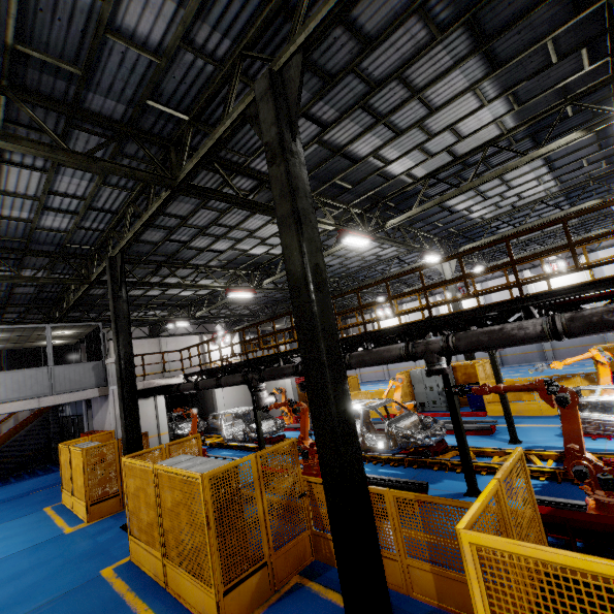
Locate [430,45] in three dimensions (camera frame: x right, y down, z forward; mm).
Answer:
(2357, -4962, 6322)

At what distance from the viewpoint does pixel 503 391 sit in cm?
626

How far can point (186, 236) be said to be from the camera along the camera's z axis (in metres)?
12.8

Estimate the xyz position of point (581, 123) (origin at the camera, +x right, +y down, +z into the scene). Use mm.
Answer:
(8220, -5496, 9868)

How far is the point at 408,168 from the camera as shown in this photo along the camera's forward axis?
10715mm

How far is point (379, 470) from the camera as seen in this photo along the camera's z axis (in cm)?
1019

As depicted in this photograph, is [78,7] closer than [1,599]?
Yes

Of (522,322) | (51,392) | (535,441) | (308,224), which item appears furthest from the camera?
(51,392)

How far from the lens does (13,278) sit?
11.1 m

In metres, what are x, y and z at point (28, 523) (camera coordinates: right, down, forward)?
(-9.47, 7.37, 11.23)

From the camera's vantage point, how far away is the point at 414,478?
9079 mm

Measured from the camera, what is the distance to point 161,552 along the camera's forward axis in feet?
20.6

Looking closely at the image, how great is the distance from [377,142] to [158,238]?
27.9 feet

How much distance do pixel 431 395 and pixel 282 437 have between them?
26.2 ft

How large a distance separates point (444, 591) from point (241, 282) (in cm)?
1792

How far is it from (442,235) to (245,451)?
50.5 ft

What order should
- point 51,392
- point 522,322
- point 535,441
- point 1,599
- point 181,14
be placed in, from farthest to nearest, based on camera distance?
1. point 51,392
2. point 535,441
3. point 1,599
4. point 522,322
5. point 181,14

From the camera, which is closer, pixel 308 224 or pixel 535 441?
pixel 308 224

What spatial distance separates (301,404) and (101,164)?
802cm

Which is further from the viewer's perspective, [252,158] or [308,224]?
[252,158]

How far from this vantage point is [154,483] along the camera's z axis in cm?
647

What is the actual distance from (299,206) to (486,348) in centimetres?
501

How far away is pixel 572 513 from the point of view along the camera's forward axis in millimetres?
5122
